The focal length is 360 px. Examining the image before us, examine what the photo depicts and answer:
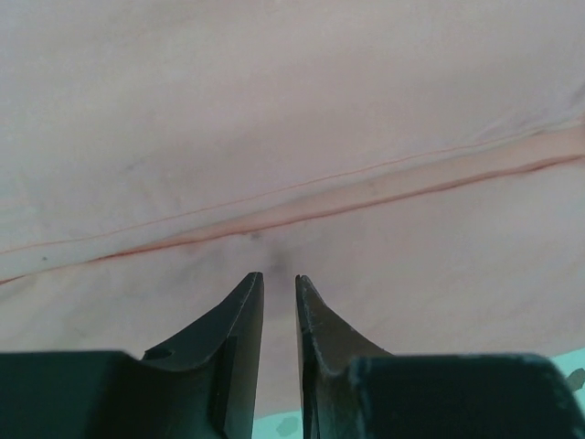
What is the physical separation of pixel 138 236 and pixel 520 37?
196 millimetres

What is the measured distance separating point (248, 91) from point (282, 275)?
8.8 cm

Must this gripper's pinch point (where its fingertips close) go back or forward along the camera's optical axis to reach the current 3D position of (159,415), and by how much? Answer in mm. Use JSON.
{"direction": "back", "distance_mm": 107}

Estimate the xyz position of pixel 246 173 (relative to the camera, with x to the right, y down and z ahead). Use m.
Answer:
(-0.024, -0.023, 0.165)

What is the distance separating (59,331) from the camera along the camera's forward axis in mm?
179

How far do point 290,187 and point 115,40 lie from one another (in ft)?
0.317

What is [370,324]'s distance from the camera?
18.7 centimetres

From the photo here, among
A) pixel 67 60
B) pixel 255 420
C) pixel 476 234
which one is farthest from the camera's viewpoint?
pixel 255 420

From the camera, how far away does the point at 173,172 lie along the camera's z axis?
0.163 m

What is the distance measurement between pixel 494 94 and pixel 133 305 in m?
0.200

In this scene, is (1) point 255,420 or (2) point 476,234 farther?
(1) point 255,420

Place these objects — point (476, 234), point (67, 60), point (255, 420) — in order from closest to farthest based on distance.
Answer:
point (67, 60)
point (476, 234)
point (255, 420)

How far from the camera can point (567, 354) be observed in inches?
7.79

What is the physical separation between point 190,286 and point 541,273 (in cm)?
18.1

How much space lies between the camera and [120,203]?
16.5 centimetres

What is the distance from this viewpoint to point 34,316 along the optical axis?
0.579ft

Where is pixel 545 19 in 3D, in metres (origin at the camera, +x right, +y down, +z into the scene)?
(0.108, -0.089, 0.155)

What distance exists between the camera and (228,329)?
0.087 m

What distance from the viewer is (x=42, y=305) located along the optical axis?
0.575 ft

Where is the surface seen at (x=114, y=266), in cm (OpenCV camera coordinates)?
(-8.9, 2.1, 17.2)

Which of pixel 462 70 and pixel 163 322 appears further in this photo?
pixel 163 322

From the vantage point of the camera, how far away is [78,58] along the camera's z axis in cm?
14.9

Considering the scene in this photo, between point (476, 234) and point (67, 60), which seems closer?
point (67, 60)

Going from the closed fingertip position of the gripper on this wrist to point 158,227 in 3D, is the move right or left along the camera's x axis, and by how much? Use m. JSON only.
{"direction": "left", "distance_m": 0.058}

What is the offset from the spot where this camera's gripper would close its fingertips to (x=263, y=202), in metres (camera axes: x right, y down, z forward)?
(-0.008, -0.034, 0.020)

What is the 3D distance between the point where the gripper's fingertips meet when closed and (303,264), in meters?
0.031

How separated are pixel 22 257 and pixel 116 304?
4.9 cm
